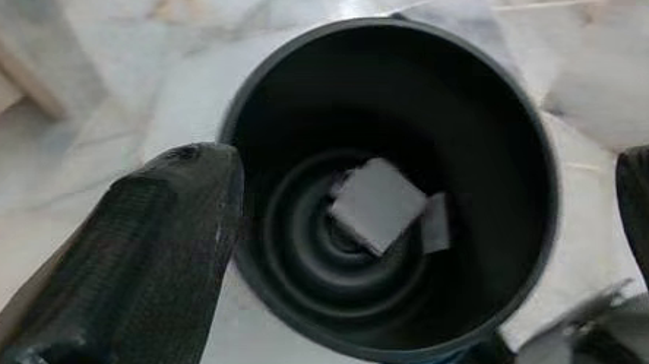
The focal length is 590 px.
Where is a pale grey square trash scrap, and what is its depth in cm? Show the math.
Position in the image: (379, 205)
Opposite edges: (347, 177), (403, 230)
Size in the image = sqrt((403 - 347)^2 + (230 - 177)^2) = 77 px
True size: about 9.8 cm
Depth = focal length * true size / size in the image = 590 * 9.8 / 77 = 75.1 cm
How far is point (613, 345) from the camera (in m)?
0.374
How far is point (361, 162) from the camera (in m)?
0.780
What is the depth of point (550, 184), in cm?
53.2
